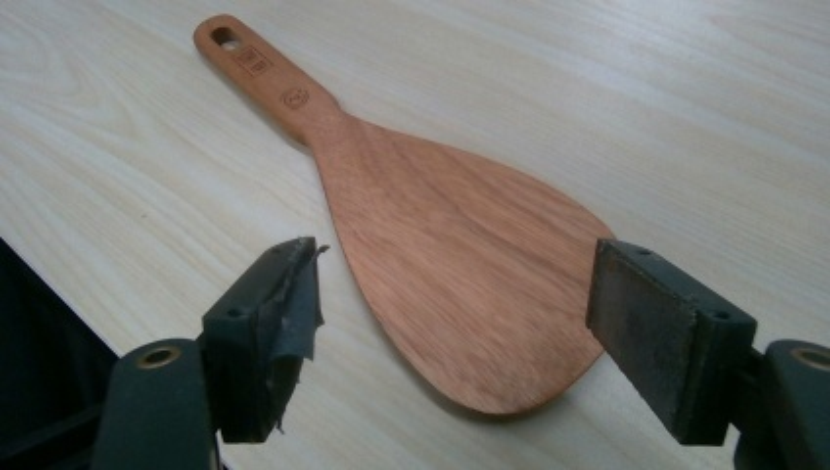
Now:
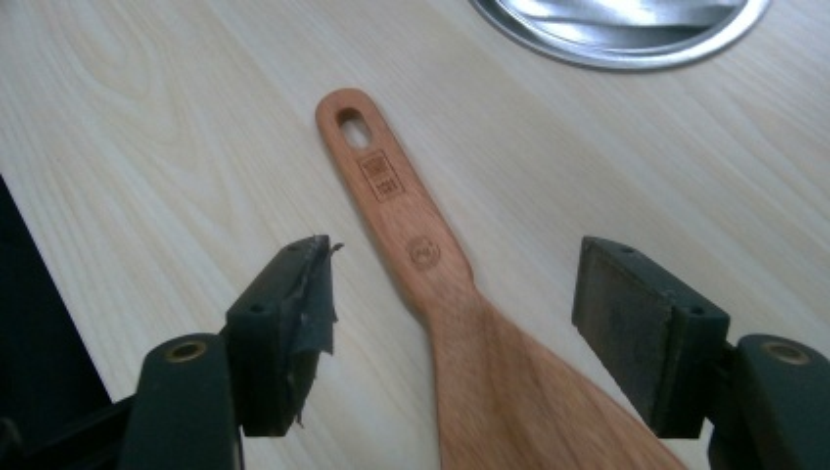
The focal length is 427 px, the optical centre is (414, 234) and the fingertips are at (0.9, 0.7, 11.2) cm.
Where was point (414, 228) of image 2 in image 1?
[285, 84]
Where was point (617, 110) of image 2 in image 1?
out of view
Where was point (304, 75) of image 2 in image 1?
[181, 22]
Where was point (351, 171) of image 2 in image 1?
[228, 64]
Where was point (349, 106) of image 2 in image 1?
[219, 26]
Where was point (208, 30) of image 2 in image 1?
[94, 14]
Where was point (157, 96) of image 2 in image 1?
[55, 65]
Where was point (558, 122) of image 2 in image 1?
out of view
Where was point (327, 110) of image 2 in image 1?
[201, 31]
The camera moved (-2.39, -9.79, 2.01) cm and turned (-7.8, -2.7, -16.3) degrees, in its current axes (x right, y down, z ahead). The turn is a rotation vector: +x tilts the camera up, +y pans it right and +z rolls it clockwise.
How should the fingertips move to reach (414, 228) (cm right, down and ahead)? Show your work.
Same point in image 1: (285, 84)
Lens distortion: small
Corrected for the turn = (285, 84) rotated by (7.8, 2.7, 16.3) degrees = (357, -12)
Parallax in y = -12 − 228 = -240 px
Pixels from centre = -12 − 234 = -246 px
Depth = (focal length × move down − pixels from centre × move ahead) ÷ parallax = (427 × (-9.79) − (-246) × 2.01) ÷ (-240) = (-4180.33 − (-494.46)) ÷ (-240) = -3685.87 ÷ (-240) = 15.4 cm
Right of the camera = (x − centre x) × depth ÷ focal length = (414 − 414) × 15.4 ÷ 427 = 0.0 cm
Down from the camera = (y − centre y) × depth ÷ focal length = (228 − 234) × 15.4 ÷ 427 = -0.2 cm
From the fingertips = (right, down, depth) − fingertips = (0.0, -0.2, 15.4) − (0.9, 0.7, 11.2) = (-0.9, -0.9, 4.2) cm
Between the fingers? no
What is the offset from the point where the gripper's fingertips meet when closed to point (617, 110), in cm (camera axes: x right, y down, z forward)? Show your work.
Same point in image 1: out of view, so can't triangulate
Estimated depth ≈ 17.3 cm
Right of the camera = (x − centre x) × depth ÷ focal length = (617 − 414) × 17.3 ÷ 427 = 8.2 cm
Down from the camera = (y − centre y) × depth ÷ focal length = (110 − 234) × 17.3 ÷ 427 = -5.0 cm
From the fingertips = (right, down, depth) − fingertips = (8.2, -5.0, 17.3) − (0.9, 0.7, 11.2) = (7.3, -5.7, 6.1) cm
Between the fingers? no
